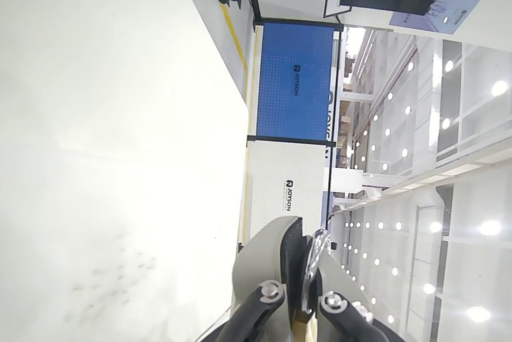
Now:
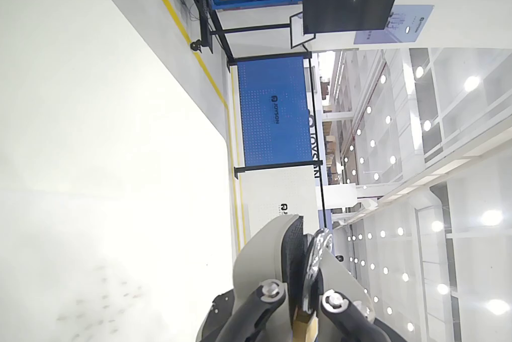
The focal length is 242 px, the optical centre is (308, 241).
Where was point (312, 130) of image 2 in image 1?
[329, 107]
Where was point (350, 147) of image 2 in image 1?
[364, 132]
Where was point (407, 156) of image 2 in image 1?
[420, 152]
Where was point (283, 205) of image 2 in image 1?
[289, 182]
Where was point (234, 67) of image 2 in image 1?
[260, 27]
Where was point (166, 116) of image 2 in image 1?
[198, 76]
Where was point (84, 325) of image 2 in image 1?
[99, 295]
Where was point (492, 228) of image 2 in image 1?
[489, 238]
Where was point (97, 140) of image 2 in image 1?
[129, 97]
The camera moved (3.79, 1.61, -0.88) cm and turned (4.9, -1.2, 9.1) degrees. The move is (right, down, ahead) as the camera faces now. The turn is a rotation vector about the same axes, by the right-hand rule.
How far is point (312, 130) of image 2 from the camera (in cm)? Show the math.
In image 1: (329, 107)
Lens distortion: small
Without the rotation = (329, 107) rotated by (-4.9, 1.2, -9.1) degrees = (314, 131)
Shift in x = 314 - 312 = 2 px, too small to triangulate
Estimated depth ≈ 319.4 cm
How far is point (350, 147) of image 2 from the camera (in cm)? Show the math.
In image 1: (364, 132)
Lens distortion: small
Without the rotation = (364, 132) rotated by (-4.9, 1.2, -9.1) degrees = (351, 148)
Shift in x = 351 - 350 = 1 px, too small to triangulate
Estimated depth ≈ 656.6 cm
